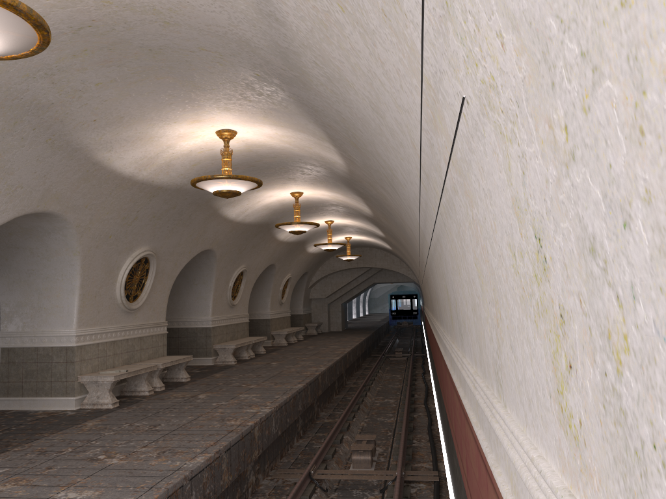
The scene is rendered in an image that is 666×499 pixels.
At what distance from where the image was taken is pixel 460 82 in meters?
1.28

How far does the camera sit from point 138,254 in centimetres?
1038

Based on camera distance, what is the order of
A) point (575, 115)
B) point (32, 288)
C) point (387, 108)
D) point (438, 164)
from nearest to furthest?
point (575, 115)
point (438, 164)
point (387, 108)
point (32, 288)

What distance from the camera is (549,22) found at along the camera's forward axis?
65 cm

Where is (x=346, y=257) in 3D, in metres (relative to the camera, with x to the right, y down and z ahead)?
(0.54, 0.31, 22.13)

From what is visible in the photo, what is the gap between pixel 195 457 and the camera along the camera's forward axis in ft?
19.5

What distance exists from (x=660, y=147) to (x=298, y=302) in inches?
1045

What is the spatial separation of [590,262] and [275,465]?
916 cm

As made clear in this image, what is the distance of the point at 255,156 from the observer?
964cm

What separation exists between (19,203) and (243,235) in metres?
7.95

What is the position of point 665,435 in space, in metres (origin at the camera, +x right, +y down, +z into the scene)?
(0.32, 0.18, 0.55)

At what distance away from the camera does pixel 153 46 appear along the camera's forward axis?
543cm

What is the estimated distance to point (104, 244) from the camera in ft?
30.5

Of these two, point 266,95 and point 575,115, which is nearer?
point 575,115

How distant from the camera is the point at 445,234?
304 centimetres

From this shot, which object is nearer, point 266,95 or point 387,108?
point 387,108

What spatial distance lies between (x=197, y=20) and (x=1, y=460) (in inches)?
193

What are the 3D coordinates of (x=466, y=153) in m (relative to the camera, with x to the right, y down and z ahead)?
(0.35, -0.25, 1.52)

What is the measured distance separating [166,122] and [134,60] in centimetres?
180

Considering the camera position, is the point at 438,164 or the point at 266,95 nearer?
the point at 438,164

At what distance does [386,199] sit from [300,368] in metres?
6.50

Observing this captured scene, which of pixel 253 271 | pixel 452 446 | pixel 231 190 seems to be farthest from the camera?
pixel 253 271

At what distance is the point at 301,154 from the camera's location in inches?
361
